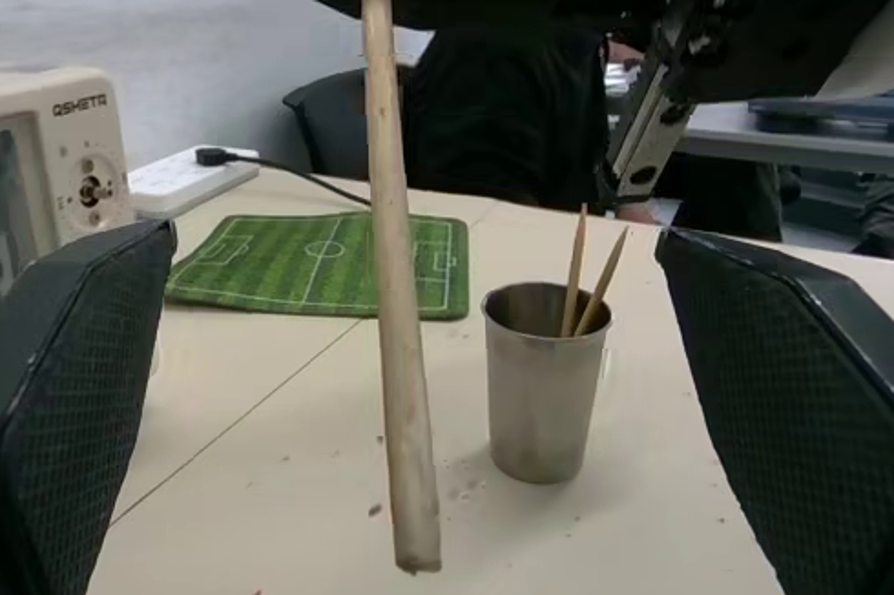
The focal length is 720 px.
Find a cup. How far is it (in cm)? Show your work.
Position in the image: (548, 380)
Endpoints: (546, 283), (555, 481)
Size in pixels = sqrt((555 - 546)^2 + (481 - 283)^2) = 198 px
Real size: about 9.9 cm
Distance from the camera = focal length * real size / size in pixels = 720 * 9.9 / 198 = 36.0 cm
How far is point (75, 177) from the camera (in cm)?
32.3
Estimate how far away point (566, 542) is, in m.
0.313
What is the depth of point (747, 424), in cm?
8.1
